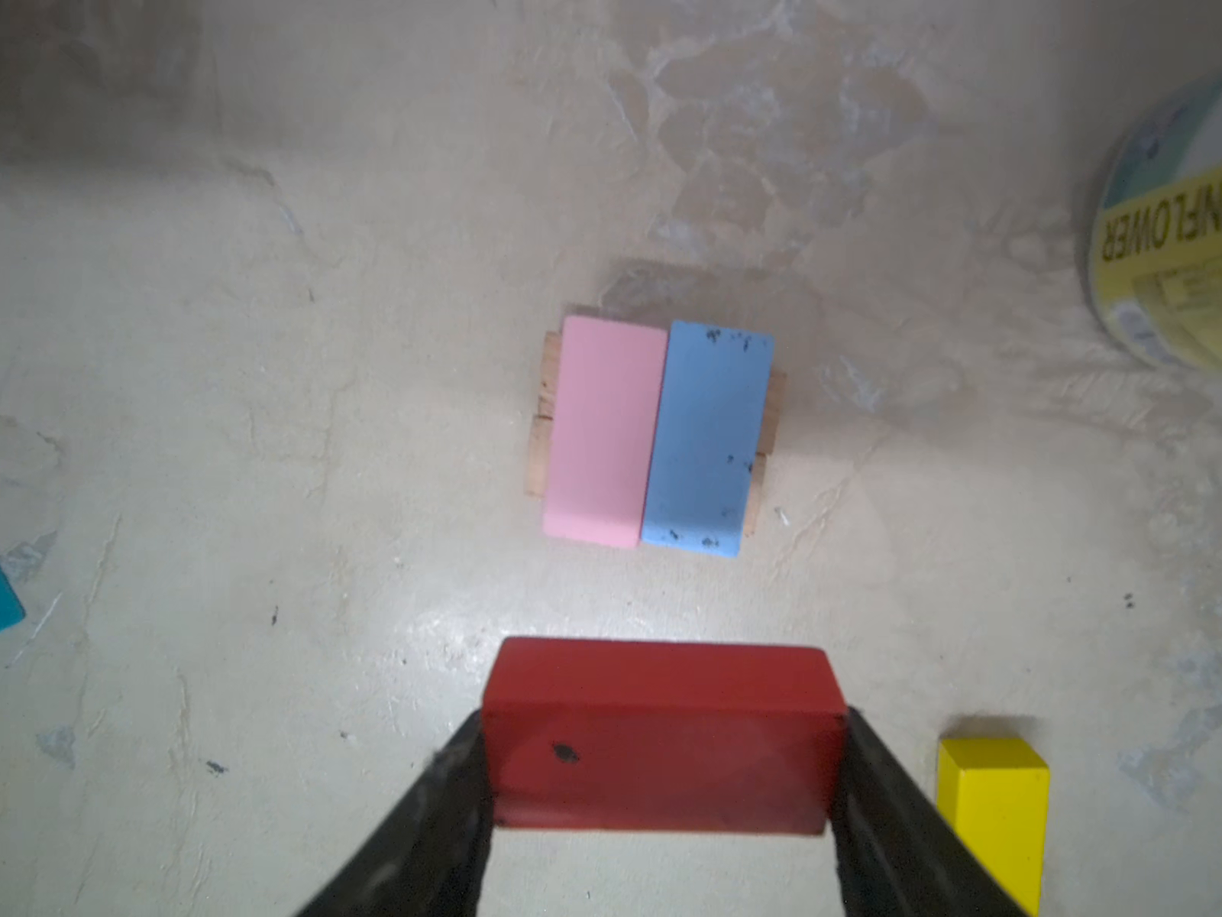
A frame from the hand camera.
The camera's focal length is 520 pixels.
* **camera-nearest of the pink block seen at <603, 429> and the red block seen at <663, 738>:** the red block
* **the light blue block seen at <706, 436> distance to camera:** 14.6 centimeters
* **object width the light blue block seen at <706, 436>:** 2.9 centimeters
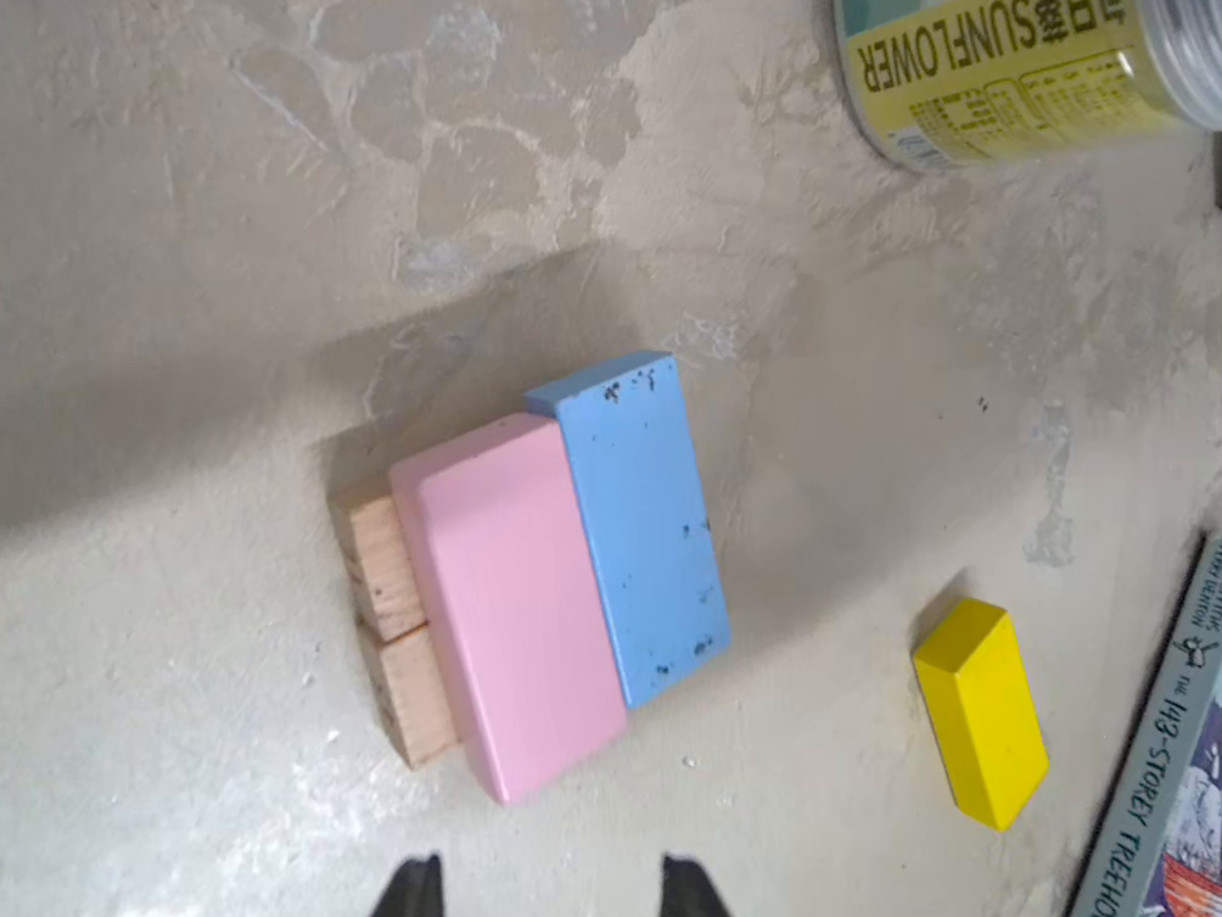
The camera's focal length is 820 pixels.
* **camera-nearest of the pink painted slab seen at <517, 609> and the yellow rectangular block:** the pink painted slab
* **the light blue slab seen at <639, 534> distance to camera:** 16.0 centimeters
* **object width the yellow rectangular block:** 3.4 centimeters
